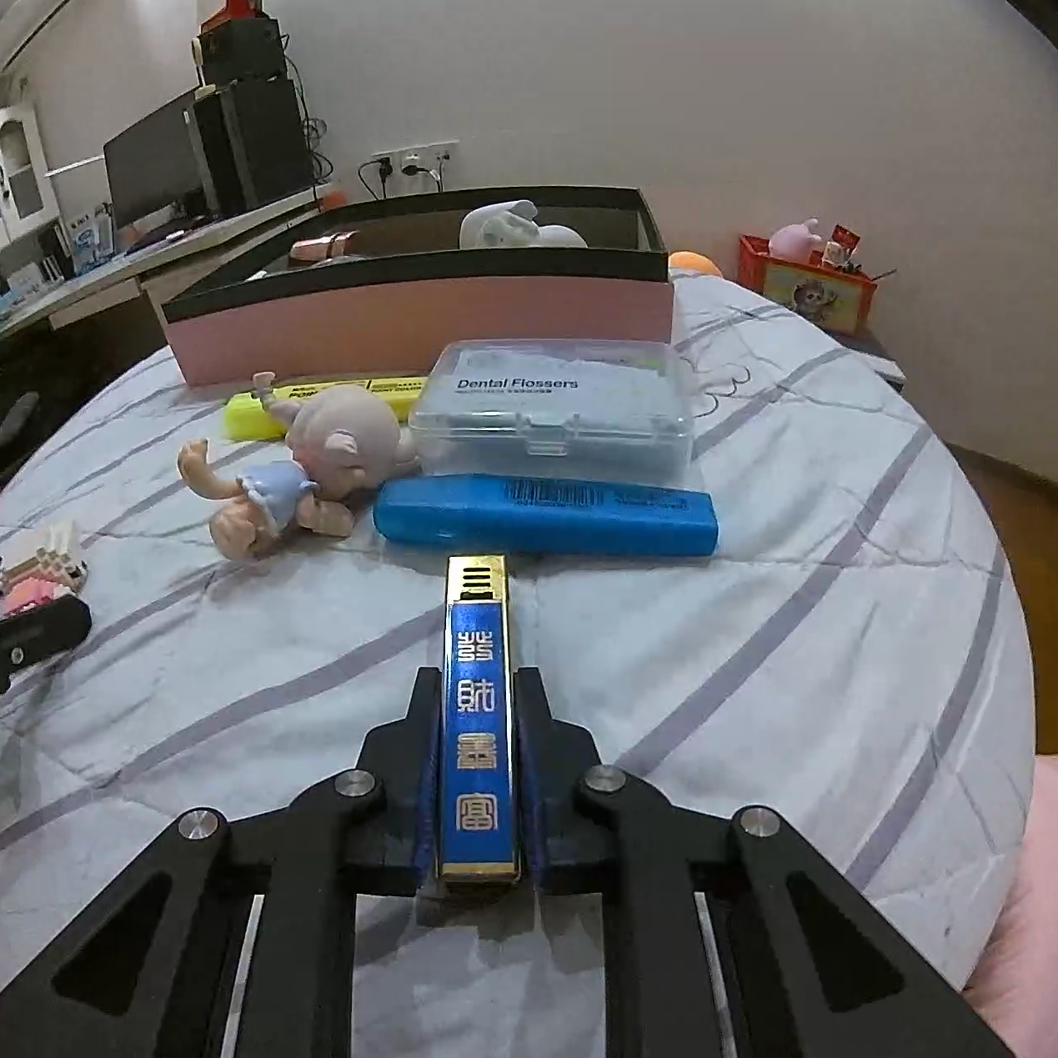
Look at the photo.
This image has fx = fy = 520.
In this shot, the vertical image direction of the blue oblong case @ <543, 519> with respect to the glossy blue bar is up.
direction to move the smooth vinyl doll to reach the glossy blue bar, left or right: right
With respect to the blue oblong case @ <543, 519>, the smooth vinyl doll is positioned to the left in the frame.
Against the smooth vinyl doll, in depth from the camera, the glossy blue bar is closer.
Vertical direction of the glossy blue bar from the smooth vinyl doll in the frame: down
